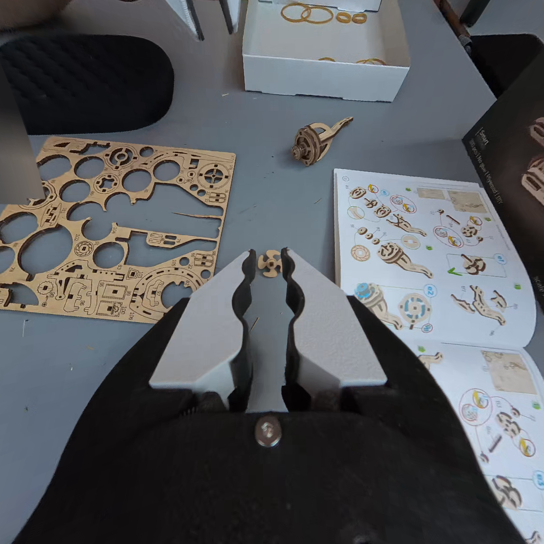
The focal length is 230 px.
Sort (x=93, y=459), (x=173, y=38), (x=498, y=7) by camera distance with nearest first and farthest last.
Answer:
(x=93, y=459) < (x=173, y=38) < (x=498, y=7)

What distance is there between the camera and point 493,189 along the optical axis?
21.3cm

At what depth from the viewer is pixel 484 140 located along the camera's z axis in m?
0.218

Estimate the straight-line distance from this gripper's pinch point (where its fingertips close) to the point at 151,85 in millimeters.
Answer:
224

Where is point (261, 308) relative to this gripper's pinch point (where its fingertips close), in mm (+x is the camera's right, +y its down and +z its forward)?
(-7, 41, 22)

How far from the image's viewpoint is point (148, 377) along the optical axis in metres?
0.065

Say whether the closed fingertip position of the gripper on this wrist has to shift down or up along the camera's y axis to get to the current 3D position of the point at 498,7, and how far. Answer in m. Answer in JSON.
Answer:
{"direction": "up", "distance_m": 0.374}

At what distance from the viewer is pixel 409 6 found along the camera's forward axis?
326mm

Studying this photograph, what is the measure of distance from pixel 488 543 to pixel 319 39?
0.426 meters

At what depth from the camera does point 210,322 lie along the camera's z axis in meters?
0.083

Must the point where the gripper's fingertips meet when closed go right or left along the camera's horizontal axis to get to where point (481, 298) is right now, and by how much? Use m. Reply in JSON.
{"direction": "right", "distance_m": 0.154}

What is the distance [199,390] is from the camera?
2.48 inches

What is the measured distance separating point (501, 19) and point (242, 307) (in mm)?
551

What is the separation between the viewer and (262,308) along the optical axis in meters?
0.176

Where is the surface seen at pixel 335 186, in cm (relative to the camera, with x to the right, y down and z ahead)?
(5.9, -8.0, 21.4)

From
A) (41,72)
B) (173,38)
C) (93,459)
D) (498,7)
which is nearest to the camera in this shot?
(93,459)

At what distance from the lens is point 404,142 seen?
23.9 cm

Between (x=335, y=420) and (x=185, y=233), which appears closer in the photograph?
(x=335, y=420)

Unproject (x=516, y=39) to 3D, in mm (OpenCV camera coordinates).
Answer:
(329, -312, 307)

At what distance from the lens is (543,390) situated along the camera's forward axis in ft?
0.503

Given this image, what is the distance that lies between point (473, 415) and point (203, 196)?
0.260 m

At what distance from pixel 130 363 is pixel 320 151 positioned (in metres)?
0.213

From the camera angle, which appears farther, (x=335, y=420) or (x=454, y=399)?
(x=454, y=399)

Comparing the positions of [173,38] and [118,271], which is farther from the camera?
[173,38]

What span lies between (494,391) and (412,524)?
0.175 metres

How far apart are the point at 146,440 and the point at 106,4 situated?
50.0 centimetres

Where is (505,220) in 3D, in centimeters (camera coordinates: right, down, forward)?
(20.8, -4.6, 20.3)
